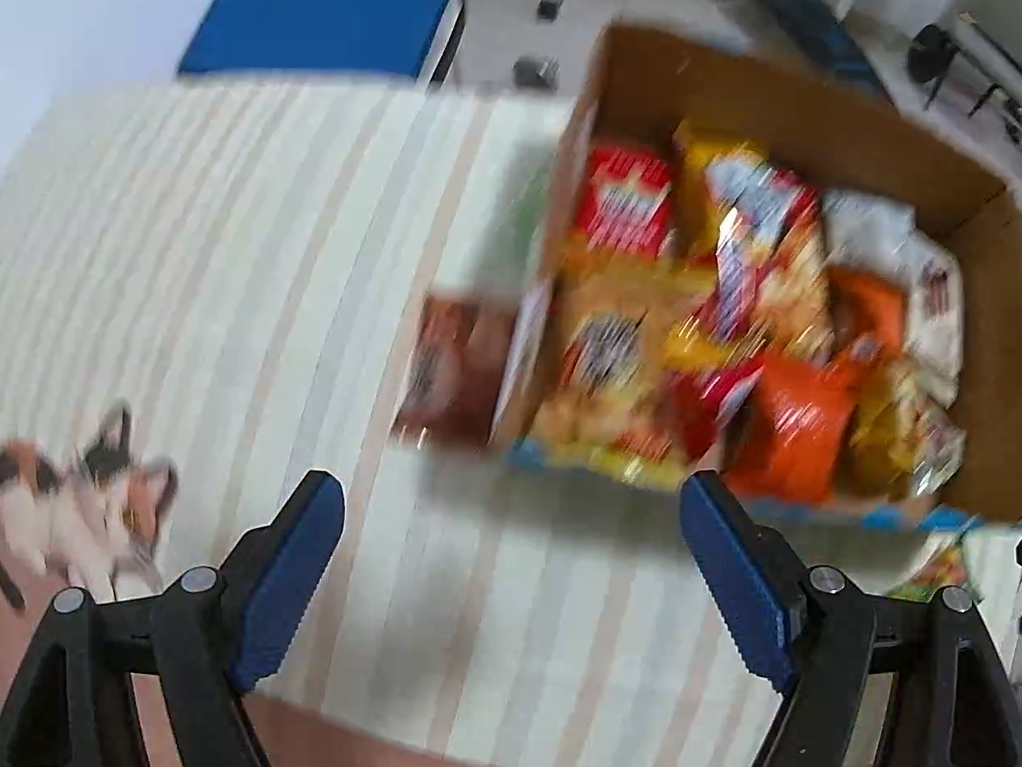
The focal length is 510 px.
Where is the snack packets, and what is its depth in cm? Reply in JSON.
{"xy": [736, 305], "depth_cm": 27.0}
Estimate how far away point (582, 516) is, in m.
0.275
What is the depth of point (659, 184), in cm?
32.1
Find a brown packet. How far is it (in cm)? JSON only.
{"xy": [456, 362], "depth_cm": 30.5}
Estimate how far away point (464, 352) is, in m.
0.307
